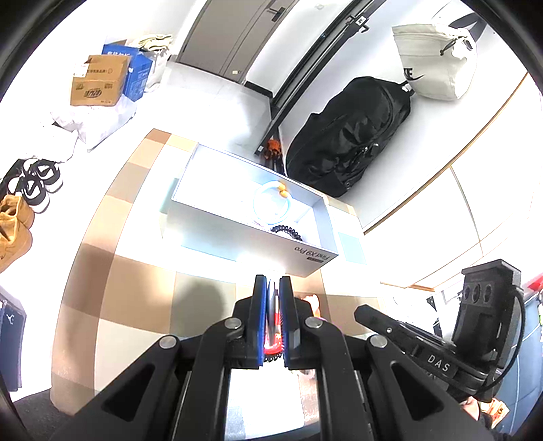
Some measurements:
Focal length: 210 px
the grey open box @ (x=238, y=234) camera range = 7 in.
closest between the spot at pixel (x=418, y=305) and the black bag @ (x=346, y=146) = The black bag @ (x=346, y=146).
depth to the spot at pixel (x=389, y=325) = 6 in.
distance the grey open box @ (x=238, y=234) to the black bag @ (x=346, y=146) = 17 in.
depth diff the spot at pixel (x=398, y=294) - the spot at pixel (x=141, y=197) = 37 in.
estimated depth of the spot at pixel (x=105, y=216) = 6 in.
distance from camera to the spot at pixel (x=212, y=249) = 8 in.
